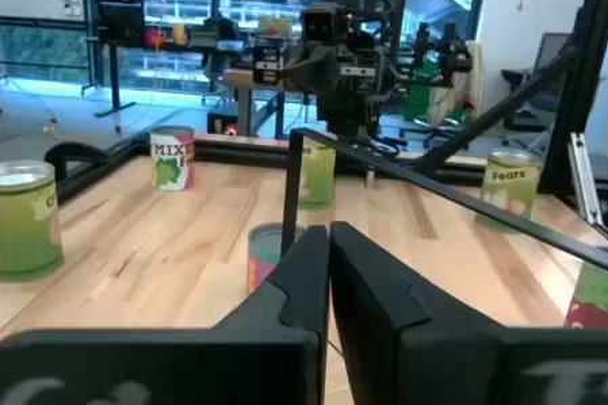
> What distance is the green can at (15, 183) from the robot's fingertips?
About 37.4 cm straight-line.
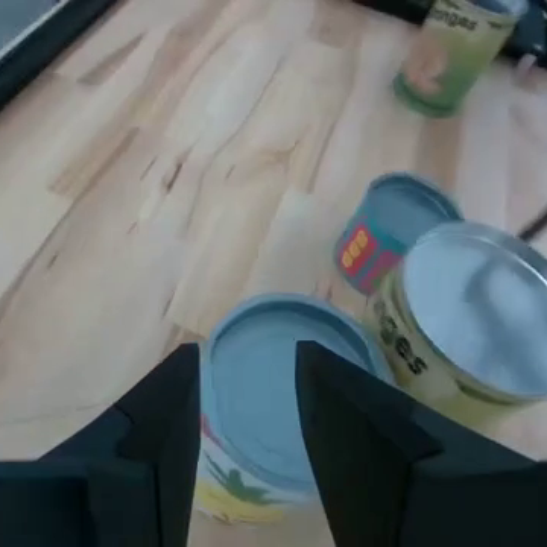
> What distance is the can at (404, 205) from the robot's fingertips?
About 25.0 cm straight-line.
